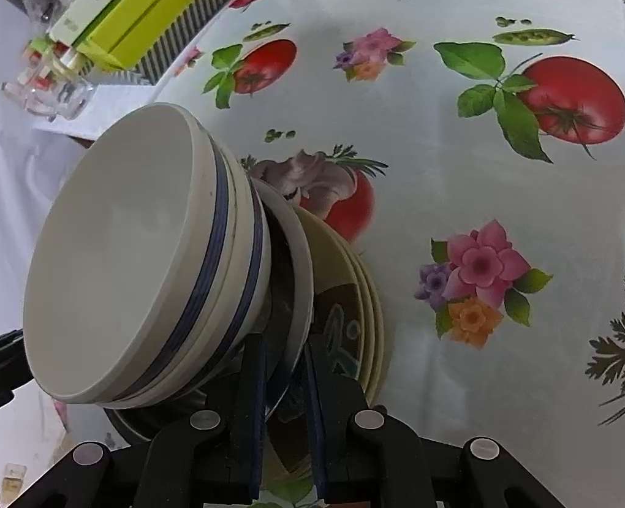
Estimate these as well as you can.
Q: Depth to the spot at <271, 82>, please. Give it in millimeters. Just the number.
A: 280
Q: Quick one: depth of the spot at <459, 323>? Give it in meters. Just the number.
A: 0.154
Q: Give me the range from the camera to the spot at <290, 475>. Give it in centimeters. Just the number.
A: 13.0
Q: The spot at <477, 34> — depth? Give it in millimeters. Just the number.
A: 203
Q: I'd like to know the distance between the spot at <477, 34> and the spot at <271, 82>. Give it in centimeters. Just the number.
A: 16.3
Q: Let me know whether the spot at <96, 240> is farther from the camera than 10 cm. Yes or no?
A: yes
